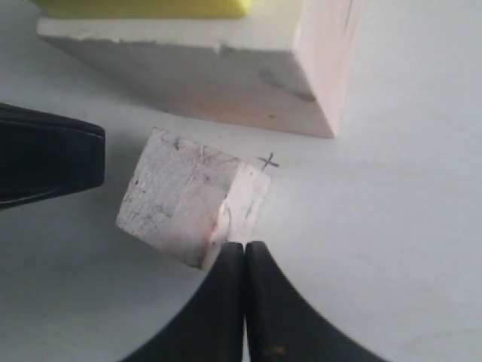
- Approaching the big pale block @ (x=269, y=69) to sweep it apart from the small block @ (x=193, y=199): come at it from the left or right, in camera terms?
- Left.
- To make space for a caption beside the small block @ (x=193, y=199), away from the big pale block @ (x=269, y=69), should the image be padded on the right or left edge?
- Left.
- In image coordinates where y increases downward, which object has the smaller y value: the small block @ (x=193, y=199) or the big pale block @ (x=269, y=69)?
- The big pale block.
